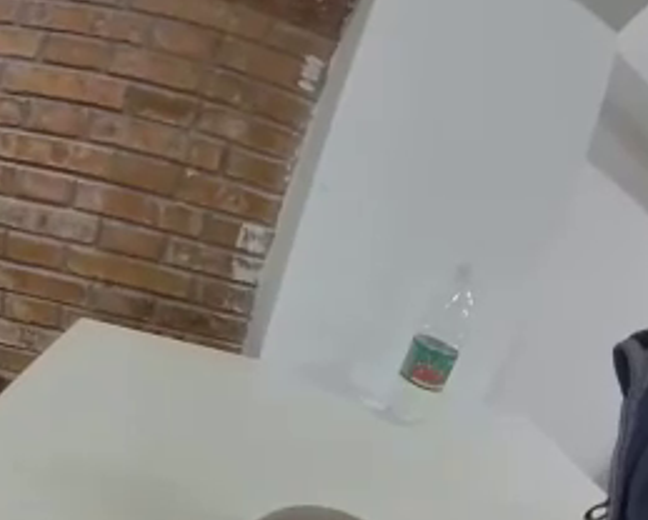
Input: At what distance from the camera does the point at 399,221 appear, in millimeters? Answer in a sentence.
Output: The distance from the camera to the point at 399,221 is 545mm.
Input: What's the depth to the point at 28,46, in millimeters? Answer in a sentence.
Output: Looking through the camera, the point at 28,46 is about 524mm away.
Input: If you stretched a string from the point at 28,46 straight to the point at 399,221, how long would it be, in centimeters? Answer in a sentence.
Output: The real-world distance between the point at 28,46 and the point at 399,221 is approximately 68.3cm.
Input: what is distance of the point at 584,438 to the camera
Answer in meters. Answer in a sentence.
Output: The point at 584,438 is at a depth of 1.022m.
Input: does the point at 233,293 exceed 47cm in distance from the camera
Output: yes
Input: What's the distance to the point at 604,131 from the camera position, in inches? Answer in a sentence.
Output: The point at 604,131 sits 31.3in from the camera.
